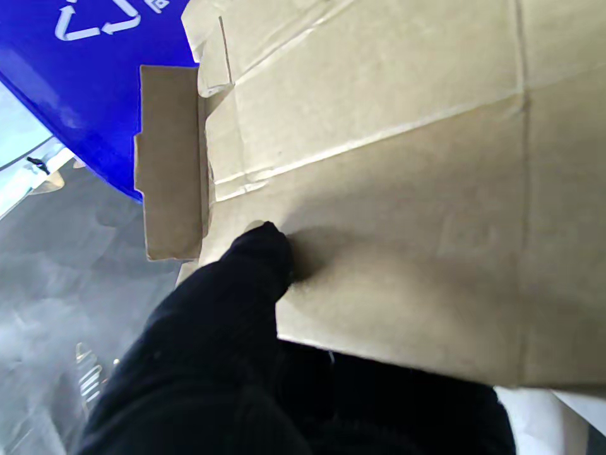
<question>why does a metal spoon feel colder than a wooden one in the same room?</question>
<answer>metal conducts heat away from your hand faster than wood does.</answer>
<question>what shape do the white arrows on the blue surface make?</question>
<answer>a triangle</answer>
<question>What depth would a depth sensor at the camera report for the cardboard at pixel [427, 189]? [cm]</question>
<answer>9.5 cm</answer>
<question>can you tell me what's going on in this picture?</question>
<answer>a dark gripper or gloved finger is pressed against a flattened brown cardboard box, with a bright blue surface with a white recycling symbol behind it and a grey floor below.</answer>
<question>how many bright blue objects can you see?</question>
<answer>there's just one.</answer>
